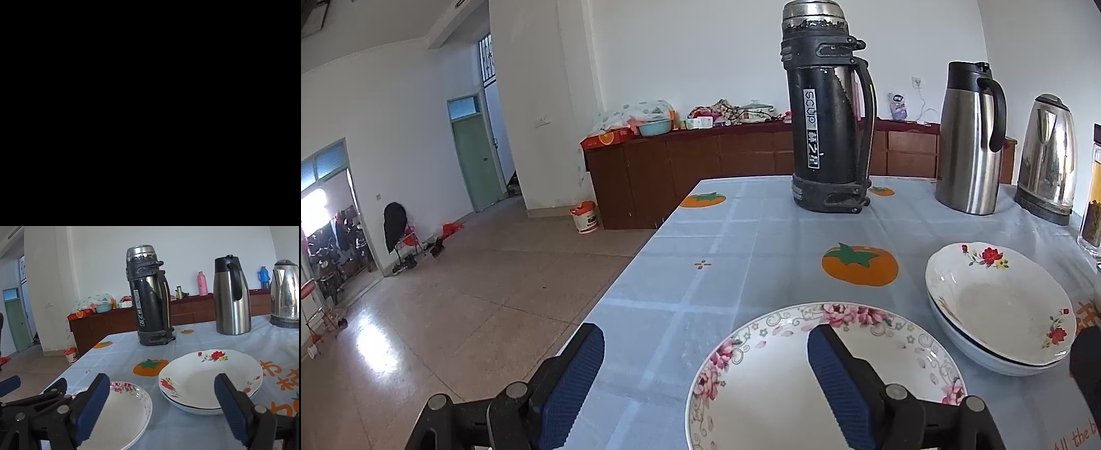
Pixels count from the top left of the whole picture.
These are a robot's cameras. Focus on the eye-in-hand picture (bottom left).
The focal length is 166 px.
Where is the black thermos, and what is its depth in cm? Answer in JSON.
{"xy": [150, 299], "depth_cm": 50.8}
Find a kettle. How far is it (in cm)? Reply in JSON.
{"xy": [287, 296], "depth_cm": 45.5}
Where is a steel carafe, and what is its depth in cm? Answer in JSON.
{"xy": [231, 299], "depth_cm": 48.6}
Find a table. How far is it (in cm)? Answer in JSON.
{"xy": [182, 444], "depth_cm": 17.0}
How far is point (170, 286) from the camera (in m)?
2.517
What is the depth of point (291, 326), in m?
0.454
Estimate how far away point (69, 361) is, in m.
2.718
